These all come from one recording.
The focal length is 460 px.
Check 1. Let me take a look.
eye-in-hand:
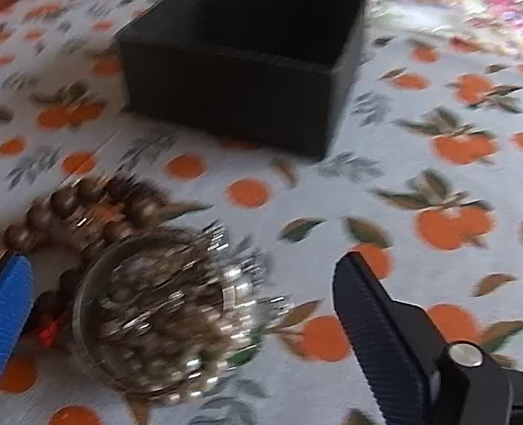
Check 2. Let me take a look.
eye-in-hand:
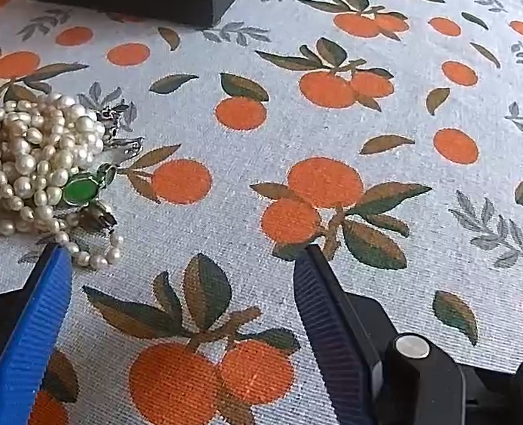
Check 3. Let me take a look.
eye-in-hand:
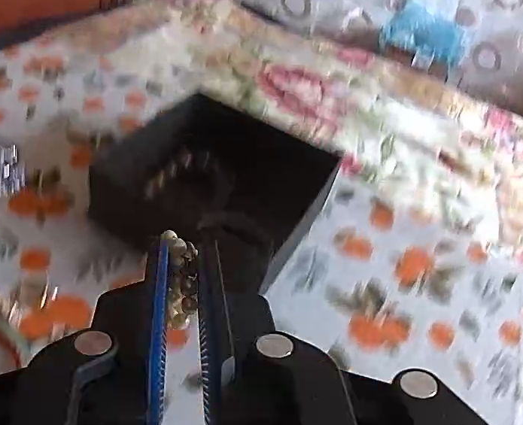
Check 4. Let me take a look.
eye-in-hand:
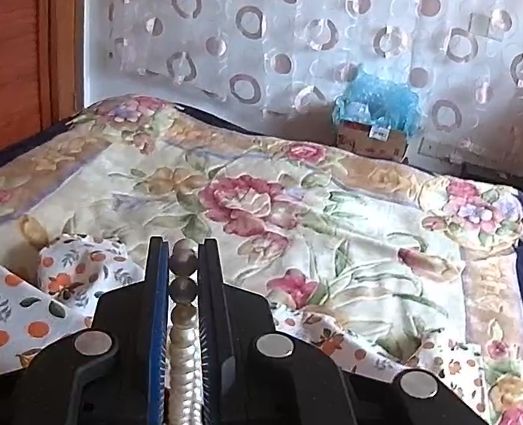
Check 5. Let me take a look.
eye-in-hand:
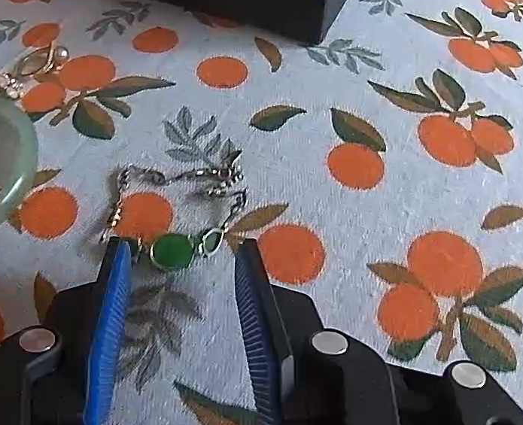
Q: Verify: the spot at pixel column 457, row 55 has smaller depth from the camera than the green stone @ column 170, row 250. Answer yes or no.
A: no
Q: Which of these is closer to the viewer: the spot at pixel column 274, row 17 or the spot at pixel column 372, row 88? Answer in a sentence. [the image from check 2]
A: That would be the spot at pixel column 372, row 88.
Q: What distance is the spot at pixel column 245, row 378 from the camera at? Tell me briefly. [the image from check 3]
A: 8.2 centimeters from the camera.
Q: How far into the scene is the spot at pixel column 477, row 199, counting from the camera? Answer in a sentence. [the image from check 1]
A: I'd say 23.3 centimeters.
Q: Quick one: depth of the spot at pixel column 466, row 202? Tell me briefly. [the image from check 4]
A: Estimated at 129.3 centimeters.
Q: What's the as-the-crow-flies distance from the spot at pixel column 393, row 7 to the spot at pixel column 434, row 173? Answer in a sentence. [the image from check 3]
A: They're about 124.8 centimeters apart.
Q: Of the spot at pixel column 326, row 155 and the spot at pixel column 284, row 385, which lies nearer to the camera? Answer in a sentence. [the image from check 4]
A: Pretty sure it's the spot at pixel column 284, row 385.
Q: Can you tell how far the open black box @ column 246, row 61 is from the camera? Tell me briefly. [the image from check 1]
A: About 22.2 centimeters from the camera.
